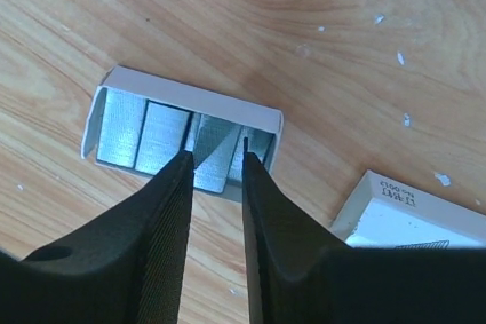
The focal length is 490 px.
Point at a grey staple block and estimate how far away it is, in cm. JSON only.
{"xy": [124, 113], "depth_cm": 14.7}
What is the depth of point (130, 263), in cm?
6.9
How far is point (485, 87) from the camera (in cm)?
14.4
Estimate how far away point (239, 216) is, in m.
0.178
